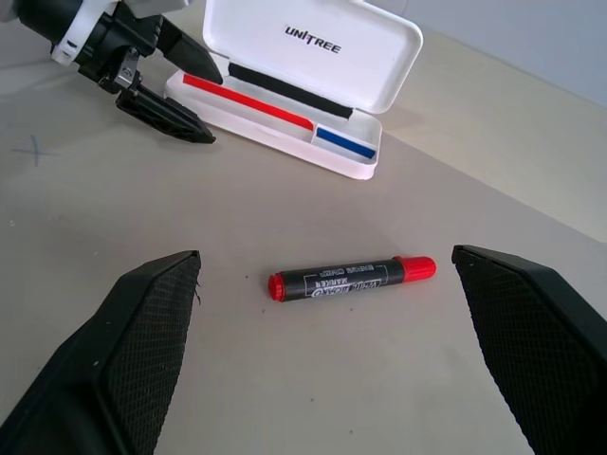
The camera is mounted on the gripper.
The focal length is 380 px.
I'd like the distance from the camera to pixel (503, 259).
8.3 centimeters
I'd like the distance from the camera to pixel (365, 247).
28.8 centimeters
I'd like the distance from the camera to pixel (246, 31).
35.4 centimeters
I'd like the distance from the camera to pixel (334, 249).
27.9 centimeters
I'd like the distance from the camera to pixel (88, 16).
23.7 centimeters
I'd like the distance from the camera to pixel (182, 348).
8.8 centimeters
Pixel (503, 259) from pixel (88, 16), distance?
27.7 centimeters
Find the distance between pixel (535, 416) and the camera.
6.8 centimeters
